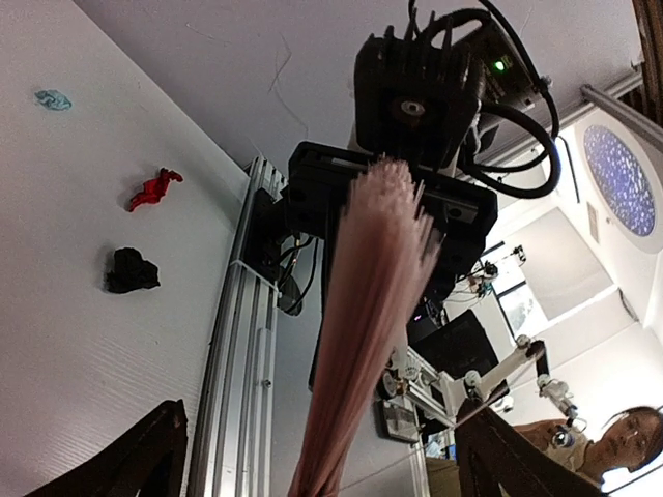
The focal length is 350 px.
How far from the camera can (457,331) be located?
131.2 centimetres

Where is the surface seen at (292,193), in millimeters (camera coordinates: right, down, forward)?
(-14, -23, 163)

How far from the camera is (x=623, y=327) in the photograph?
3.359 metres

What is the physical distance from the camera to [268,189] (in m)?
0.711

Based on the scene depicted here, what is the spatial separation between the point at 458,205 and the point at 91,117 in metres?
0.469

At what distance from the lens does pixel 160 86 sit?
0.590 m

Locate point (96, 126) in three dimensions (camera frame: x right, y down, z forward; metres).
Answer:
(-0.303, -0.156, 0.392)

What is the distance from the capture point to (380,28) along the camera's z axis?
1.823 feet

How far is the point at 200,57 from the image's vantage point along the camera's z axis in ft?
1.864

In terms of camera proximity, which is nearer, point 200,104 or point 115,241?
point 115,241

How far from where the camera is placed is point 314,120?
0.675 metres

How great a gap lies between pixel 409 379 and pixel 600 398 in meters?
4.333

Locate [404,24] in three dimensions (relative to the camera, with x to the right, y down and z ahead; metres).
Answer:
(0.152, -0.400, 0.551)

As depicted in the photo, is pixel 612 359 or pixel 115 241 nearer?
pixel 115 241

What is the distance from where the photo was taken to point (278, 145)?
70.6 cm

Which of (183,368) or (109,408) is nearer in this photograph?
(109,408)

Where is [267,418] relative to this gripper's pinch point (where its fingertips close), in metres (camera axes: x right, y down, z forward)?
(-0.066, 0.162, 0.298)

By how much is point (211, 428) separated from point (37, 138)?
14.90 inches

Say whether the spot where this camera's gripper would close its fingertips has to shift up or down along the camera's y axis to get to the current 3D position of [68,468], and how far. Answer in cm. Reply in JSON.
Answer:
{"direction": "down", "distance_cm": 12.7}

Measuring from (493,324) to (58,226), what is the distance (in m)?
5.284

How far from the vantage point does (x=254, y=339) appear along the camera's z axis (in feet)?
1.497

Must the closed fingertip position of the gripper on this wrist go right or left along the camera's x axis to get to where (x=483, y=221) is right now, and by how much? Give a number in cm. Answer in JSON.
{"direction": "right", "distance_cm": 7.7}

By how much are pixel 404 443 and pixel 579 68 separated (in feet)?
2.977

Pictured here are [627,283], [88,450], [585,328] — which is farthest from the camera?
[585,328]

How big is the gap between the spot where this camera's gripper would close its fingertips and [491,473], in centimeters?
5.1

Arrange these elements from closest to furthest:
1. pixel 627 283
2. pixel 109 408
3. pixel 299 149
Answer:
pixel 299 149 → pixel 109 408 → pixel 627 283

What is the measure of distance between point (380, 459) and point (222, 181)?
0.574 meters
